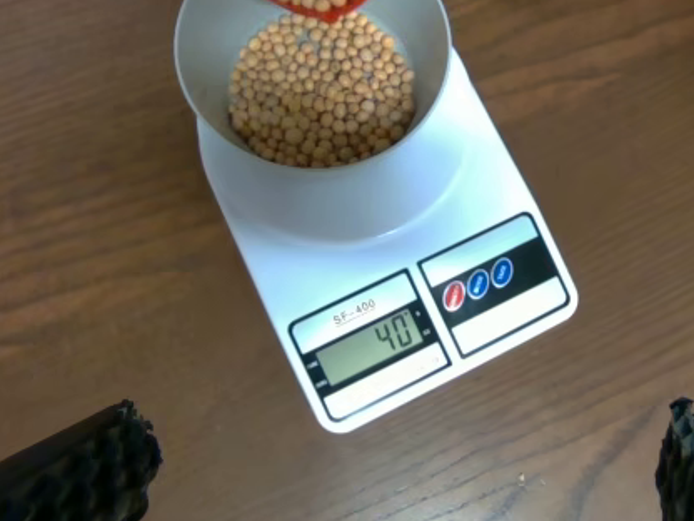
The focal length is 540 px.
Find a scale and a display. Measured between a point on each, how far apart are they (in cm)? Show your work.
Scale: at (412, 279), depth ≈ 28.3 cm
Display: at (391, 336), depth ≈ 28.0 cm
Difference in the image plane ≈ 3.1 cm
Depth difference = 28.3 − 28.0 = 0.3 cm
Straight-line distance = √(difference in the image plane² + depth difference²) = √(3.1² + 0.3²) = 3.1 cm
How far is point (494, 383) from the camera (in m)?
0.297
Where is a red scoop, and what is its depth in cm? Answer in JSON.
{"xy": [334, 12], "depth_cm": 19.8}
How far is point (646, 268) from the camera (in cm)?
31.7
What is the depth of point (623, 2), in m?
0.351
